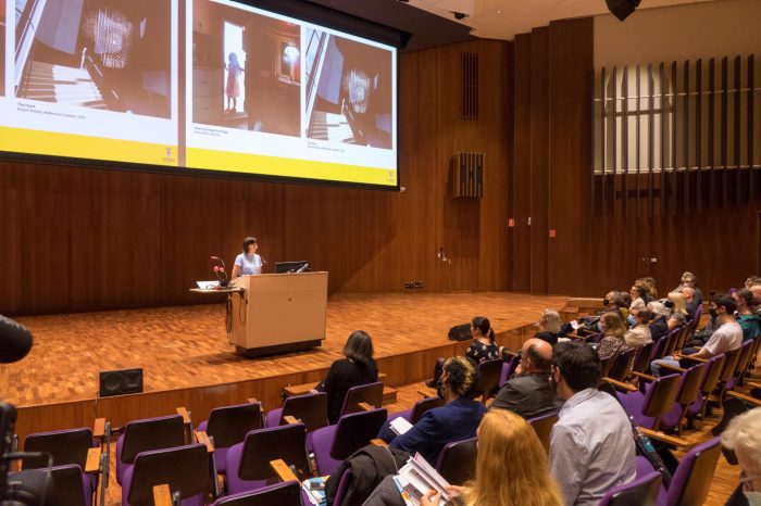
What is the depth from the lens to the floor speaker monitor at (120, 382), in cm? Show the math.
Edges: (98, 384), (143, 380)
Real size parallel to the image plane: about 31.0 cm
Size in pixels = sqrt((143 - 98)^2 + (384 - 380)^2) = 45 px
Focal length: about 570 px
Distance = focal length * real size / size in pixels = 570 * 31.0 / 45 = 392.7 cm
